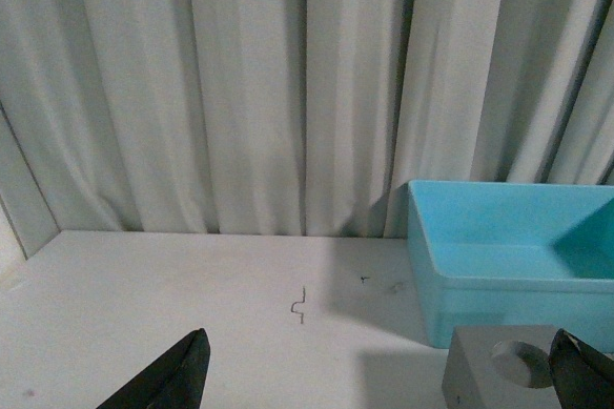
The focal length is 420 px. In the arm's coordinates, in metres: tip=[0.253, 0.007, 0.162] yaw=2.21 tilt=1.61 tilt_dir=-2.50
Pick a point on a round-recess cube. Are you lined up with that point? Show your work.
Round-recess cube: at (512, 402)
Going straight down, the gripper lands: below the picture
Gap right in the picture: about 0.127 m
Gap up in the picture: about 0.134 m
Picture right, in the arm's axes = (cos(yaw), sin(yaw)) = (cos(2.21), sin(2.21)) = (-0.597, 0.803)
Picture up, in the arm's axes = (-sin(yaw), cos(yaw)) = (-0.803, -0.597)
Move = gap right * picture right + gap up * picture up = 0.127 * (-0.597, 0.803) + 0.134 * (-0.803, -0.597) = (-0.183, 0.022) m
Target = tip + move = (0.253, 0.007) + (-0.183, 0.022) = (0.070, 0.029) m
Distance to move = sqrt((-0.183)^2 + 0.022^2) = 0.184 m
Lined up (within 0.02 m)? 0.184 >= 0.02, so no
